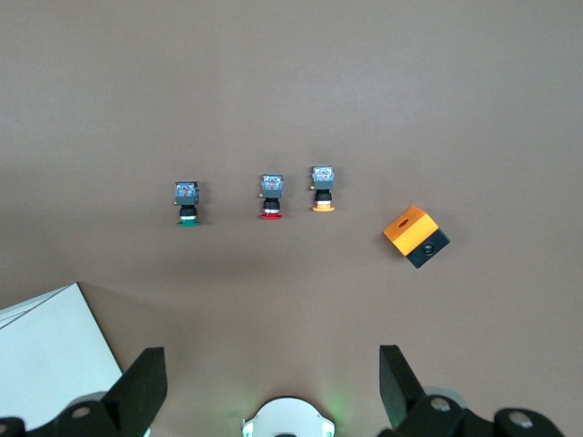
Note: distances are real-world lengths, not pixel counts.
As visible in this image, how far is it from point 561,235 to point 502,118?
0.245m

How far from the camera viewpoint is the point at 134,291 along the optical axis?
0.698 meters

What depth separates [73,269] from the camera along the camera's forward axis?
27.24 inches

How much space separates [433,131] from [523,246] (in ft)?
0.903

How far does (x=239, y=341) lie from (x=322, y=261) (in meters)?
0.231

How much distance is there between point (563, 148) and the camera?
24.47 inches

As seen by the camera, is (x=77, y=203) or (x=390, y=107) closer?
(x=390, y=107)

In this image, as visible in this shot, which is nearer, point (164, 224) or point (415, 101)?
point (415, 101)

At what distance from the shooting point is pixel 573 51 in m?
0.590

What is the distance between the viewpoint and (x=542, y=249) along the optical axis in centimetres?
66.0

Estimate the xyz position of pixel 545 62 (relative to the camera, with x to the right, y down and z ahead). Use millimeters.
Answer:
(423, -259, 594)

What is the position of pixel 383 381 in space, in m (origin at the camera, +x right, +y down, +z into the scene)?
(0.037, 0.066, 0.146)

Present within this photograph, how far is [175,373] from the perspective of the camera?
0.734m

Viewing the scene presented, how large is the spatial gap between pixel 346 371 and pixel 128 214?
1.703ft

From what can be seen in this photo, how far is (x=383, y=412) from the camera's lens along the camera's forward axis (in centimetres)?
74.1

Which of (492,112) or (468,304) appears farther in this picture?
(468,304)

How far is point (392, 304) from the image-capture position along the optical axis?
0.691m

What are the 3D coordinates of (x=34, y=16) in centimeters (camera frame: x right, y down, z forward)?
(-42.3, -33.3, 60.2)

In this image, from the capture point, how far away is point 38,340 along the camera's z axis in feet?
1.827

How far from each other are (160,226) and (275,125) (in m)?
0.280

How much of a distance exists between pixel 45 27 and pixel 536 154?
86.1cm
